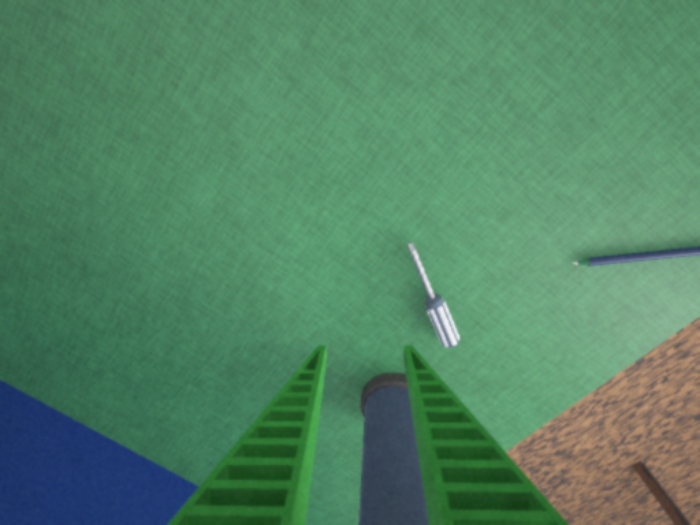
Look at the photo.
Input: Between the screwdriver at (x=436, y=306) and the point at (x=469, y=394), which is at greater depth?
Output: The point at (x=469, y=394).
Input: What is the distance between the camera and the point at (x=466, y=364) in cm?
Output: 45.9 cm, roughly.
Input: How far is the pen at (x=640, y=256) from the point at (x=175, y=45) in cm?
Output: Close to 52.3 cm.
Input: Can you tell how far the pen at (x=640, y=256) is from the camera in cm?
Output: Roughly 37.8 cm.
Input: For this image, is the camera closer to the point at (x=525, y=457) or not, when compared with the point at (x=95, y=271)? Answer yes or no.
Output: no
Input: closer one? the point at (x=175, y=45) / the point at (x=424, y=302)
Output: That's the point at (x=175, y=45).
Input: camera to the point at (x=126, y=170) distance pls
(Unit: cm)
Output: Roughly 39.3 cm from the viewpoint.
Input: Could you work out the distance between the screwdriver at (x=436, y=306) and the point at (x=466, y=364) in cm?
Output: It comes to 11.1 cm.
